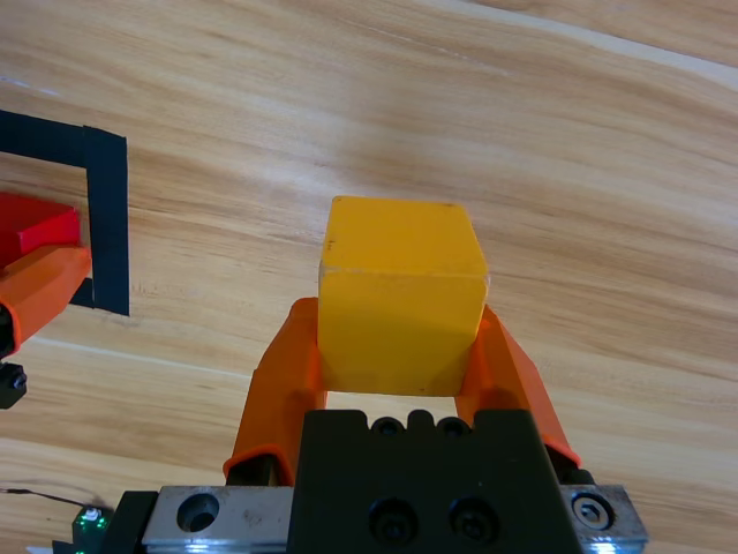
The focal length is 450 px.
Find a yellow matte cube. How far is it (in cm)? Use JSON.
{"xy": [404, 268], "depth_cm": 11.0}
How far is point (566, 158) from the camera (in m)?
0.217
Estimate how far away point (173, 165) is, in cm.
22.0
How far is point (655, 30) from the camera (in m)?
0.191
